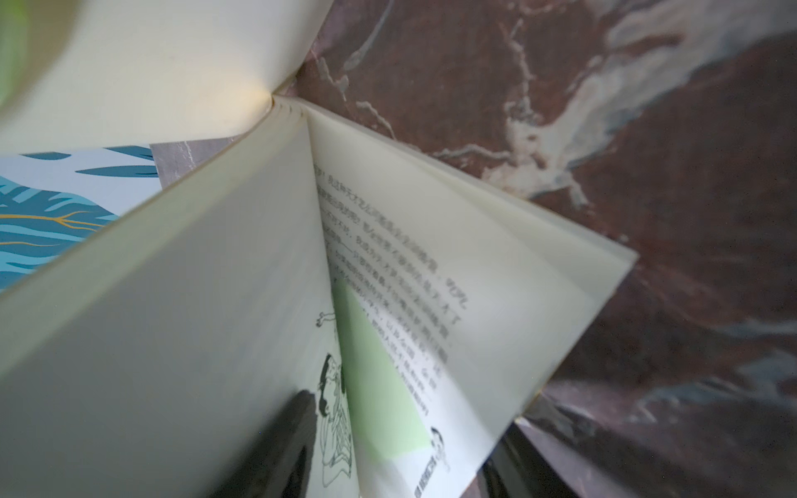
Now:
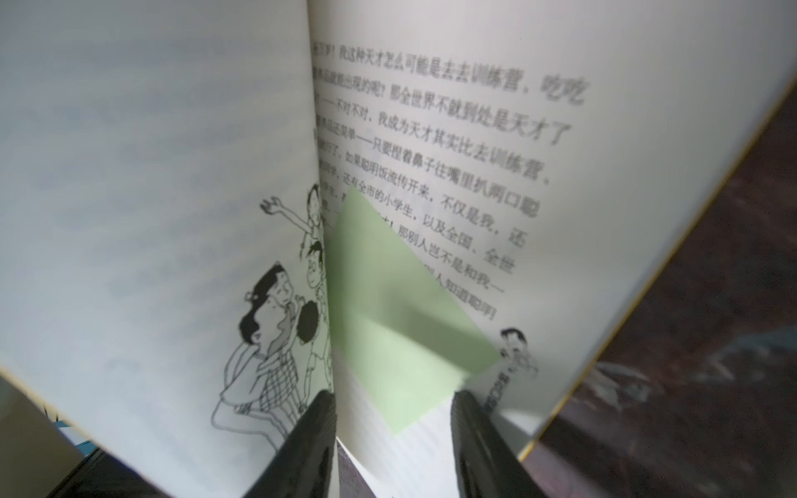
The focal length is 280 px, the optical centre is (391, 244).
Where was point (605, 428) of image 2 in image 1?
[566, 457]
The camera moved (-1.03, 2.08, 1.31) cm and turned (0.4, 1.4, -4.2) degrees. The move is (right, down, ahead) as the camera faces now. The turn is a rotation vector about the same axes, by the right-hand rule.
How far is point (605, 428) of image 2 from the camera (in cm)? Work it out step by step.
In image 1: (566, 457)
Lens distortion: small, but non-square pixels can throw off triangulation
Depth ≈ 7.8 cm
